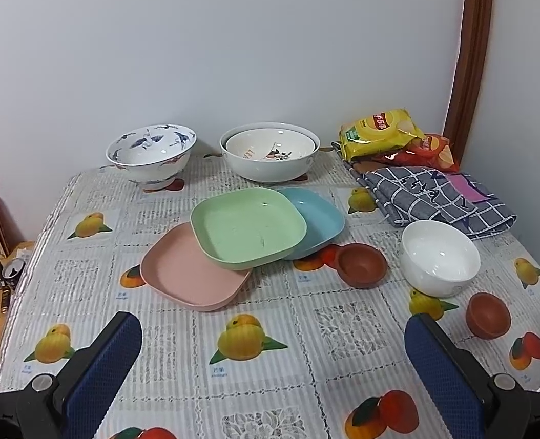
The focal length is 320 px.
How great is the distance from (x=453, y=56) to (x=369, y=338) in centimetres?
75.3

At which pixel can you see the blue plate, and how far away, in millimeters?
[320, 222], 498 millimeters

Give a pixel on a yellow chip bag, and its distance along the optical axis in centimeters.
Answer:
[381,133], 62.4 centimeters

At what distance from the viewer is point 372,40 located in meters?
0.613

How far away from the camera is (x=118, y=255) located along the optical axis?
437 millimetres

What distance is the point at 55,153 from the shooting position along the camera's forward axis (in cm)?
61.8

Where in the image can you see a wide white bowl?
[270, 158]

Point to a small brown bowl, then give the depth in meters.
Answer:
[363, 265], 0.422 meters

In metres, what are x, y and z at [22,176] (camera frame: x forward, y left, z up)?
(0.621, 0.635, 0.113)

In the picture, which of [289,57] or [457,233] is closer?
[457,233]

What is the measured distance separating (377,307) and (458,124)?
64.6 cm

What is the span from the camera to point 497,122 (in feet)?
2.014

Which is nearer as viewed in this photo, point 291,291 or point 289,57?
point 291,291

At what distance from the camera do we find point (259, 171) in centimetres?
55.2

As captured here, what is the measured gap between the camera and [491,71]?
0.591 m

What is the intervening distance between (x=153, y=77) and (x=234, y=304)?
495 millimetres

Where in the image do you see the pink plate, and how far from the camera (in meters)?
[187,279], 0.404 meters

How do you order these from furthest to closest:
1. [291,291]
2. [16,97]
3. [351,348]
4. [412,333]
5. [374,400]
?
[16,97], [291,291], [351,348], [374,400], [412,333]

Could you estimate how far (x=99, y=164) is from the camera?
66.2cm

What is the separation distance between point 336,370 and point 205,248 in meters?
0.213

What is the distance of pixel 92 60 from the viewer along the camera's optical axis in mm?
528

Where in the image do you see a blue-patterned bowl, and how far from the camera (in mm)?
(150, 152), 633 mm

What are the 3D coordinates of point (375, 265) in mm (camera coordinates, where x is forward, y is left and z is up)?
(410, -144, -63)
